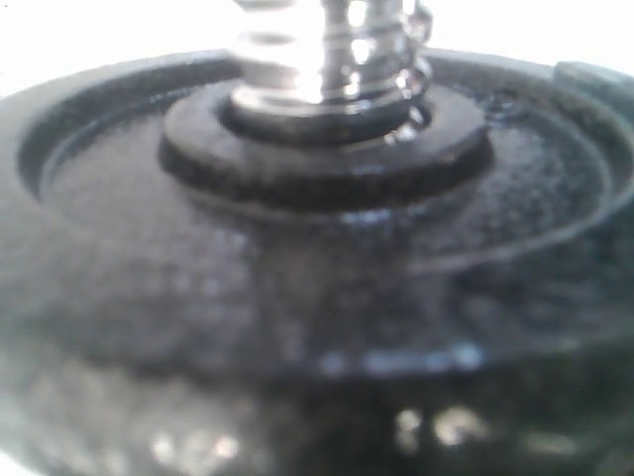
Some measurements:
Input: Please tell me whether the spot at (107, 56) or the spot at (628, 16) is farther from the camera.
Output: the spot at (628, 16)
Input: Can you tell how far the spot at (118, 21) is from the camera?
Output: 7.9 in
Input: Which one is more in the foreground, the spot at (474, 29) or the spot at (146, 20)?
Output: the spot at (146, 20)
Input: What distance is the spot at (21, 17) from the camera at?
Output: 7.4 in
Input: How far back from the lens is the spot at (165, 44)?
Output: 8.2 in
